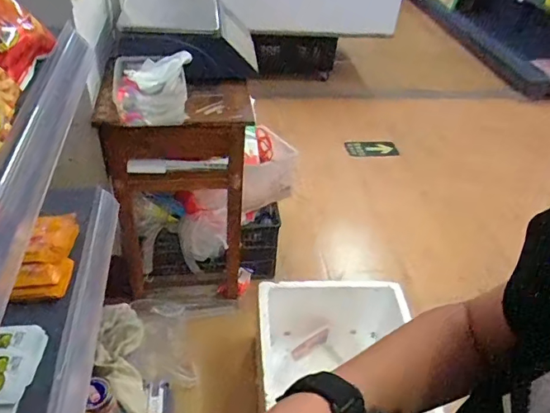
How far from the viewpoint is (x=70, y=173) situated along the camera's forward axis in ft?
4.144

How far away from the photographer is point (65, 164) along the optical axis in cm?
124.6

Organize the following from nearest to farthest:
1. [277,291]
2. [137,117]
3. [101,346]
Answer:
[101,346]
[137,117]
[277,291]

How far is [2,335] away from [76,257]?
158 mm

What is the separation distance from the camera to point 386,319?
179.2 centimetres

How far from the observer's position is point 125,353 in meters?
0.978

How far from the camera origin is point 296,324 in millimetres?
1633

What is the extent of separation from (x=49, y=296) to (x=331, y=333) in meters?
1.207

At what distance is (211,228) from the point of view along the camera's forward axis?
1489 mm

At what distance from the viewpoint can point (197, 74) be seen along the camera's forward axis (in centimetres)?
139.9

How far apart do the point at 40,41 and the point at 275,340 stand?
1.261 meters

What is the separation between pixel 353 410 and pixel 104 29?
1195 millimetres

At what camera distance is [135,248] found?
59.90 inches

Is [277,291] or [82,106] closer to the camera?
[82,106]

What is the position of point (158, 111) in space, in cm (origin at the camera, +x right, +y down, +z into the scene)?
(-28.5, -23.2, 112.8)

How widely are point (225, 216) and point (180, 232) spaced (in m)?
0.168

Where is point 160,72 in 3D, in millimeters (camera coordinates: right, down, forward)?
(-301, -353, 1218)

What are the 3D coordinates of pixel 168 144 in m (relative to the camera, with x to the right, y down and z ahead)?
(-0.281, -0.165, 1.227)

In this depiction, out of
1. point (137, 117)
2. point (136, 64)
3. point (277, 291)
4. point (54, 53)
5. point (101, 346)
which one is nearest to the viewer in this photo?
point (54, 53)

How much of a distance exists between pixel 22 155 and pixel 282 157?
1.363 m

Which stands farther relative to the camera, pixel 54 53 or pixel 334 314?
pixel 334 314

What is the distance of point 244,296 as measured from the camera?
5.836ft

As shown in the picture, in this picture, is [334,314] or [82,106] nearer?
[82,106]
